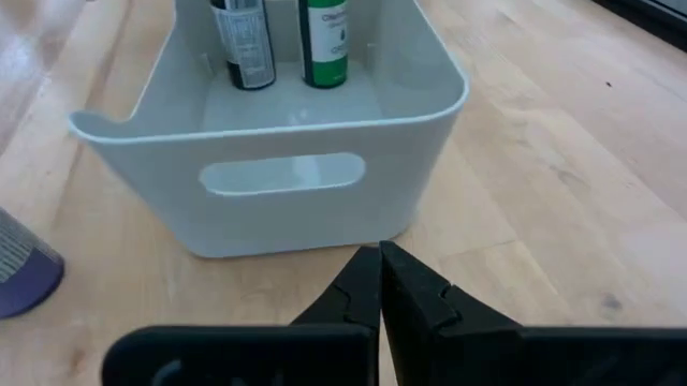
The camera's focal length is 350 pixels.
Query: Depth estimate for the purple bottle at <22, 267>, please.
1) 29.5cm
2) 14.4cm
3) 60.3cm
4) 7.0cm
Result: 2)
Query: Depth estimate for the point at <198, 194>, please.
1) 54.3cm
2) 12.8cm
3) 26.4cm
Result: 2)
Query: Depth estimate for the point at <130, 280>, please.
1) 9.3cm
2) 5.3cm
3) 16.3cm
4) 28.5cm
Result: 3)
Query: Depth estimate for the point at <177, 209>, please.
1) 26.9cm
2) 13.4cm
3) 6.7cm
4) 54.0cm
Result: 2)
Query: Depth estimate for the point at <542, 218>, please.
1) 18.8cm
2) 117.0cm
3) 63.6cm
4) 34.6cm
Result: 1)
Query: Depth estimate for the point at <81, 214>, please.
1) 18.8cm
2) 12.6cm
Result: 1)
